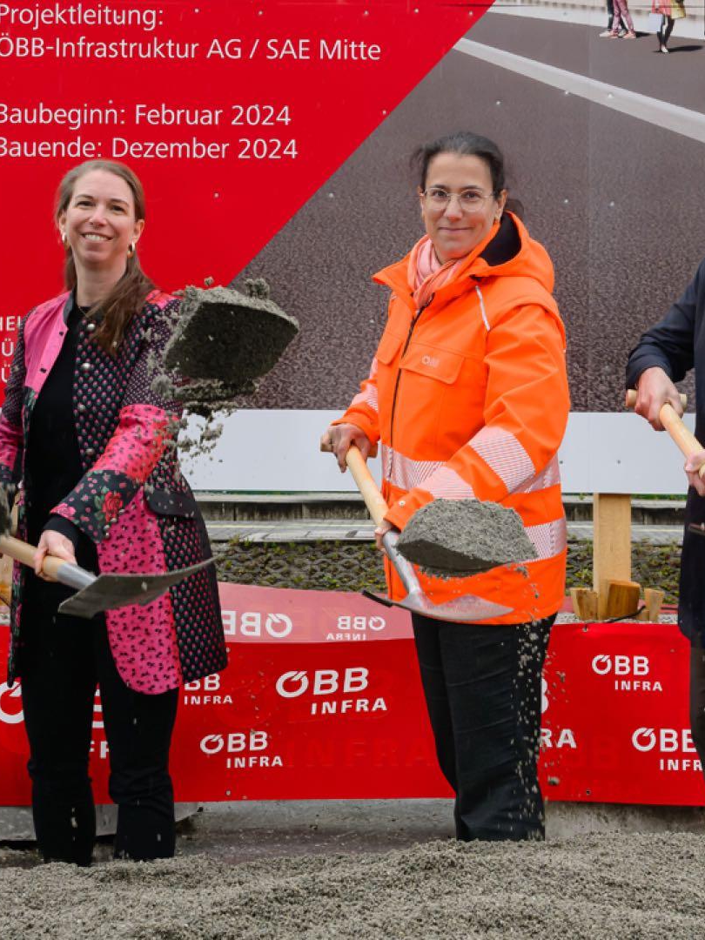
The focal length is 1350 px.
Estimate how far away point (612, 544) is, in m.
4.137
